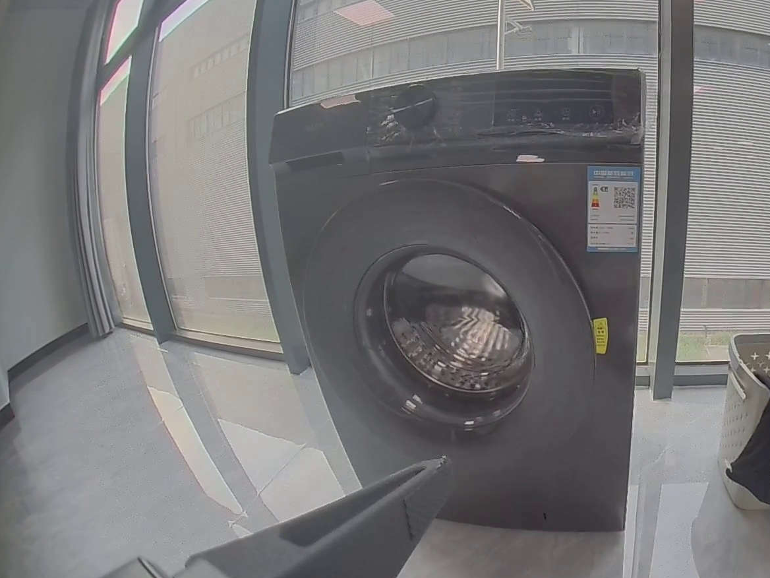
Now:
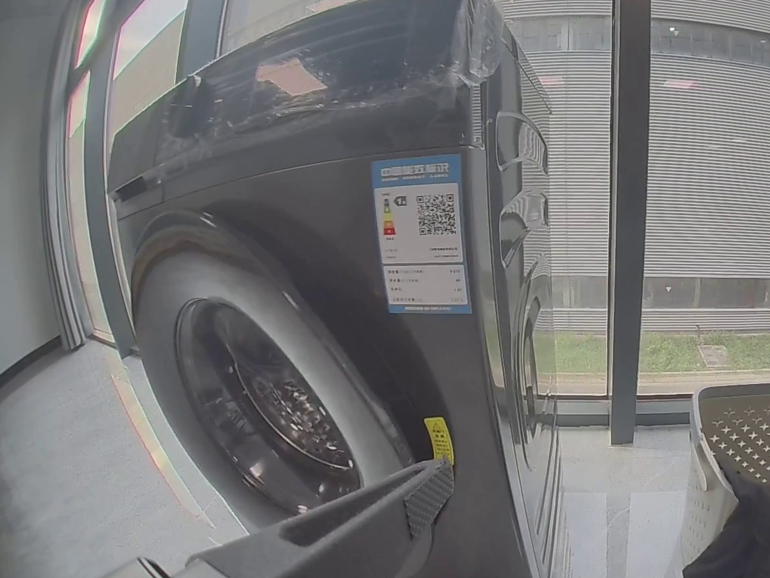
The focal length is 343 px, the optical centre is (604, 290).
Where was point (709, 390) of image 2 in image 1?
[740, 339]
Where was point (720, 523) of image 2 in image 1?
[757, 417]
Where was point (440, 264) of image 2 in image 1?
[623, 224]
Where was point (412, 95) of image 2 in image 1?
[619, 134]
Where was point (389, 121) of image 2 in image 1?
[603, 145]
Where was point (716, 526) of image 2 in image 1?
[754, 422]
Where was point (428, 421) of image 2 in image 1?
[595, 322]
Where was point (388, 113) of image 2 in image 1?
[603, 142]
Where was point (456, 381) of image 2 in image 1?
[620, 293]
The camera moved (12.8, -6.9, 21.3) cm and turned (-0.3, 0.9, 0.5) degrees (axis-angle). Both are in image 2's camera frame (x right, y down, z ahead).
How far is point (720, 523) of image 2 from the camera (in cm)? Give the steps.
Match in image 1: (757, 417)
Lens distortion: too large to triangulate
Depth by eye ≈ 38.4 cm
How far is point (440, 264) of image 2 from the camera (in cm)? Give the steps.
Match in image 1: (623, 224)
Lens distortion: too large to triangulate
Depth by eye ≈ 21.9 cm
